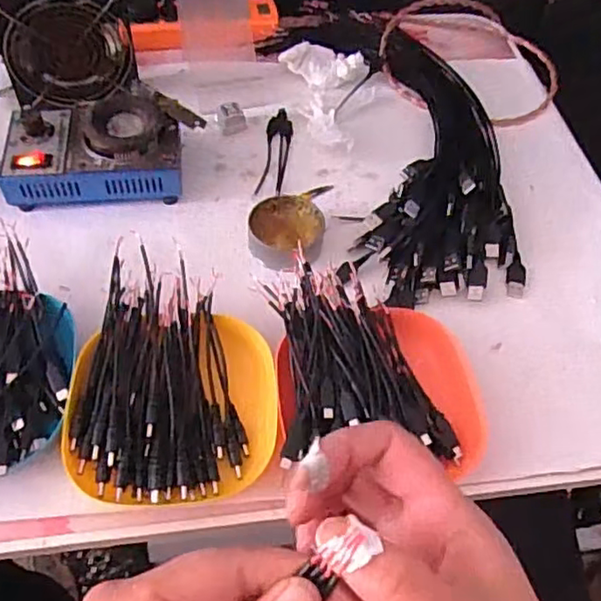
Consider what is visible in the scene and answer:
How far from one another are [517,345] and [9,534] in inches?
15.15

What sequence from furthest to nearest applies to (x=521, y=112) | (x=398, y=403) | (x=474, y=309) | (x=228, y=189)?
(x=521, y=112) → (x=228, y=189) → (x=474, y=309) → (x=398, y=403)

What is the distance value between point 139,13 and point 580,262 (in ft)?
1.718

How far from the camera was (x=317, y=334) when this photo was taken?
44.3 cm

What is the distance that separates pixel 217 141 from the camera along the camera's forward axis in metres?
0.620

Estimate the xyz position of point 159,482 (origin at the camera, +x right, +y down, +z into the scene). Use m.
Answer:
(-0.089, 0.115, 0.398)

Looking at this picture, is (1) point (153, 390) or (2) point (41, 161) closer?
(1) point (153, 390)

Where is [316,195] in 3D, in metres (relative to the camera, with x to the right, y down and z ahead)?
(0.015, -0.097, 0.582)

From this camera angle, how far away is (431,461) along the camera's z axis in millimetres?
245

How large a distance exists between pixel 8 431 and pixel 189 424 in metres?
0.117

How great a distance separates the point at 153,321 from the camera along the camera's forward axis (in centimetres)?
45.5

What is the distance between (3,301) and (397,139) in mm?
388

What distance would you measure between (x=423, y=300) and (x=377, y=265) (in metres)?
0.048

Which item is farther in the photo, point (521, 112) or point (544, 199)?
point (521, 112)

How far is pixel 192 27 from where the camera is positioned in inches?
25.95

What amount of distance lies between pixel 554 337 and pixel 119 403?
0.337 meters

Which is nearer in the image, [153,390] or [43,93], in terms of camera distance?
[153,390]

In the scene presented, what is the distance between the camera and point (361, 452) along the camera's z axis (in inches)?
9.63

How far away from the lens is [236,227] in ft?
1.818

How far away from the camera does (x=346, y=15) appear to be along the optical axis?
751 mm

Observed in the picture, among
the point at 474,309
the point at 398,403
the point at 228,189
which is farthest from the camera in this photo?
the point at 228,189

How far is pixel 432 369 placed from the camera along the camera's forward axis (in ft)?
1.507

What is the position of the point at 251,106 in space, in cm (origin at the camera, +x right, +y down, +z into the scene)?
(-5.1, -20.0, 64.9)
